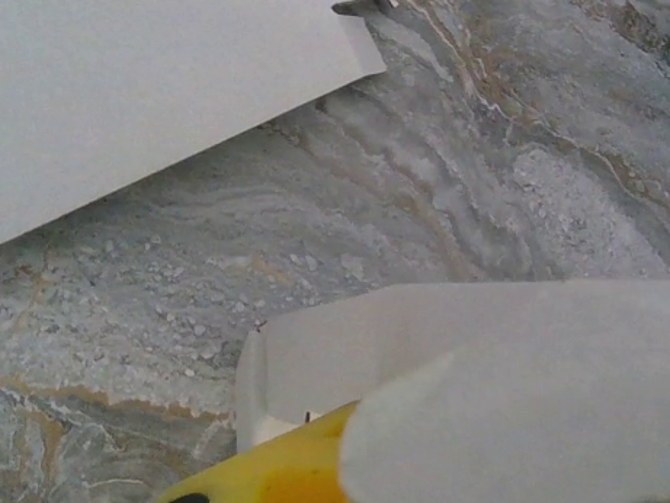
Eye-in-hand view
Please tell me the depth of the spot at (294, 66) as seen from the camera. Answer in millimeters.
Maybe 187 millimeters.
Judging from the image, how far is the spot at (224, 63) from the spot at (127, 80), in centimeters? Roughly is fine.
I'd say 3 centimeters.
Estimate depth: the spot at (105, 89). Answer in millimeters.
It's roughly 165 millimeters from the lens.
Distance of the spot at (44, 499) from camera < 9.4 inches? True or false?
true
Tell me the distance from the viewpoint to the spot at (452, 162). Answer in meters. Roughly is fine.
0.23 meters.
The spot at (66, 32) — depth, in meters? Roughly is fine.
0.16 meters.
